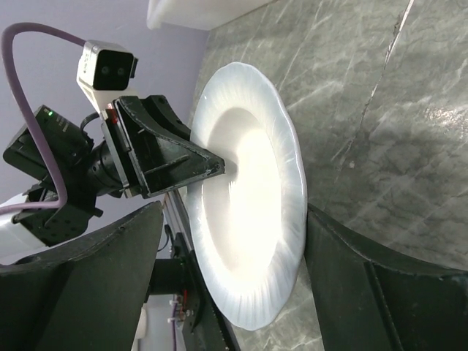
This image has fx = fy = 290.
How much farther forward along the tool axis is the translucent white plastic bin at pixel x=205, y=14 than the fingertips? 420 mm
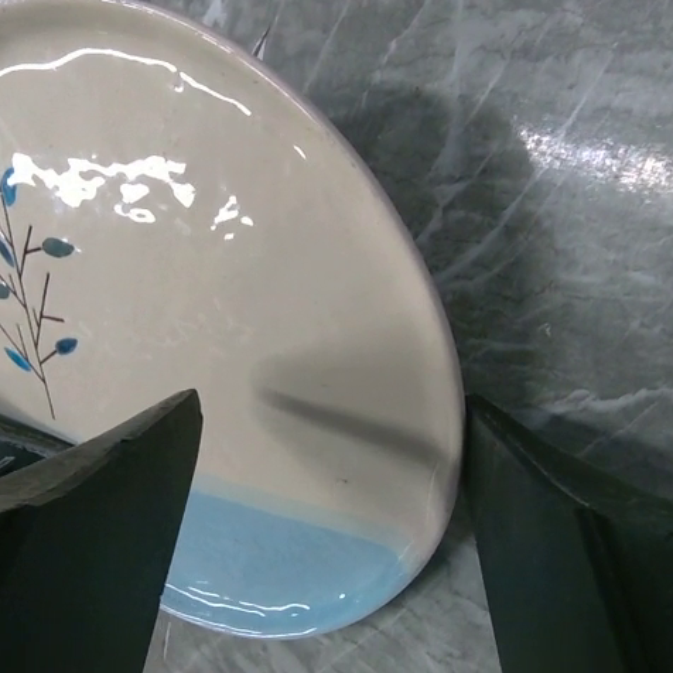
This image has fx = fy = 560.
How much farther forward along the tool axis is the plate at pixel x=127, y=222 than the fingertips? 41 mm
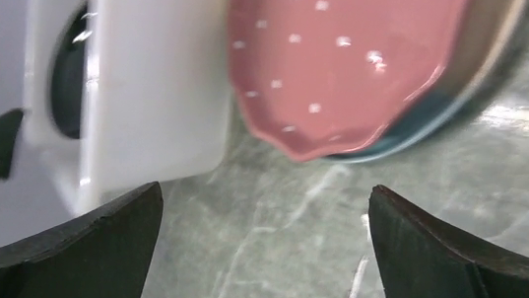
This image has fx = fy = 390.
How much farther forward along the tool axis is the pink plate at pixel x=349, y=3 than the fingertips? 127 mm
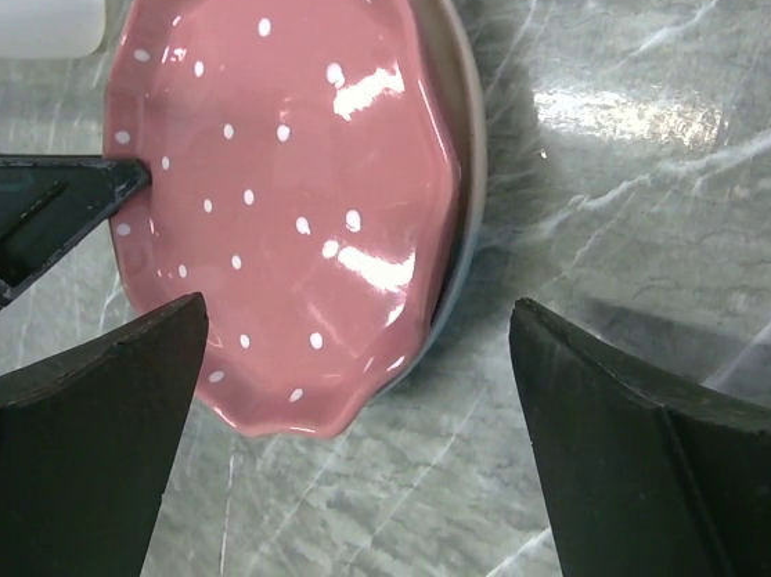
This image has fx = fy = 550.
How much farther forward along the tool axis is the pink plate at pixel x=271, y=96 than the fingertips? 94 mm
